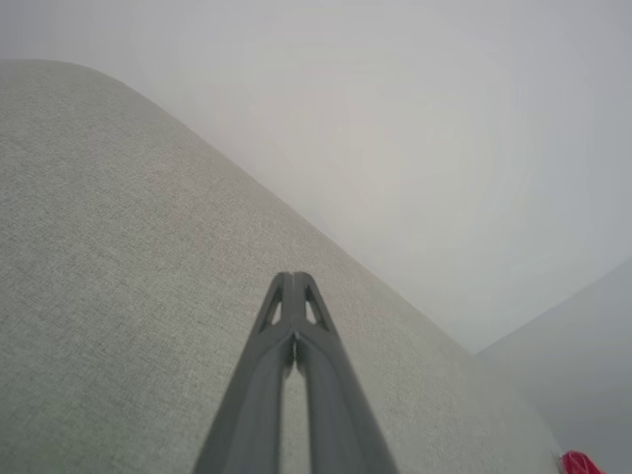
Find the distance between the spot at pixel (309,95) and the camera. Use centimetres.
58.5cm
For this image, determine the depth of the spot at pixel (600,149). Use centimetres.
59.2cm
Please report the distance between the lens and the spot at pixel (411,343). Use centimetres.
41.5cm
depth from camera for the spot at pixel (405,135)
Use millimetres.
610mm
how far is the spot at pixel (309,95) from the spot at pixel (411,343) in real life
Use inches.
17.7in
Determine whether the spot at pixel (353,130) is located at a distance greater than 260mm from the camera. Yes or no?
yes
